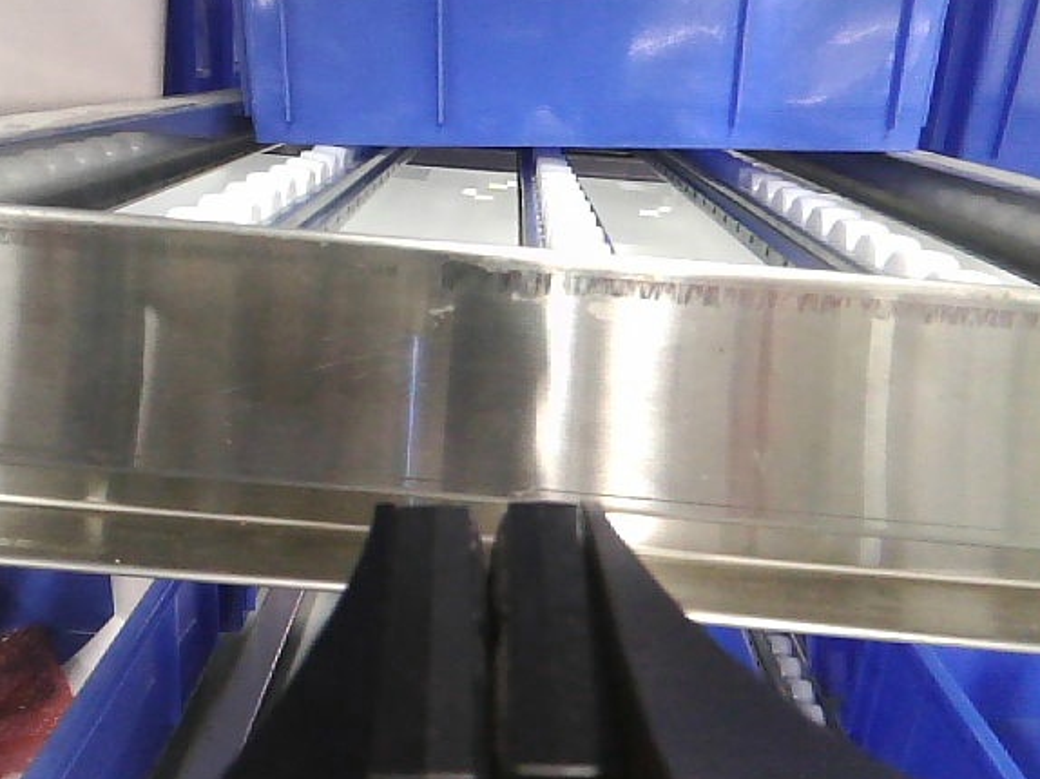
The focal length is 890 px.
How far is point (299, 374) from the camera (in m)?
0.22
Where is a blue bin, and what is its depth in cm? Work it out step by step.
Location: (587, 24)
Edges: (243, 34), (943, 34)
Size in the image = 943 - 243 = 700 px
Physical size ≈ 43.1 cm
Depth = focal length · physical size / size in the image = 890 · 43.1 / 700 = 54.8 cm
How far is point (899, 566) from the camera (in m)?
0.23
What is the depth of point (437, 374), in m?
0.22
